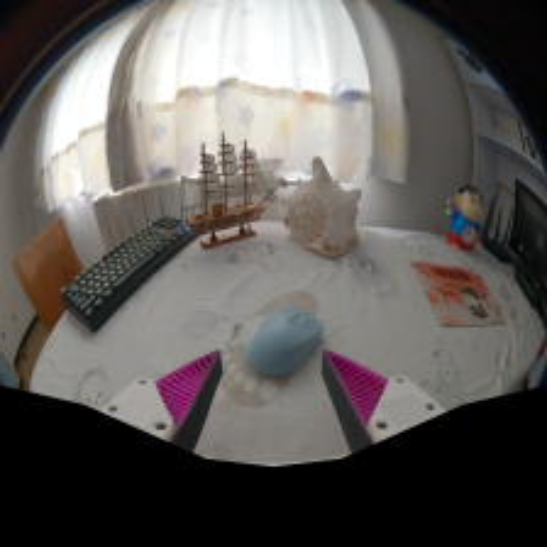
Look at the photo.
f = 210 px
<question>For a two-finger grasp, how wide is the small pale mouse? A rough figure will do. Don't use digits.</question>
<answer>six centimetres</answer>
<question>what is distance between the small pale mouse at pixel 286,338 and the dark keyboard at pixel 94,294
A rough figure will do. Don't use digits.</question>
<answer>thirty centimetres</answer>
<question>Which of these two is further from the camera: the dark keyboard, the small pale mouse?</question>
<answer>the dark keyboard</answer>
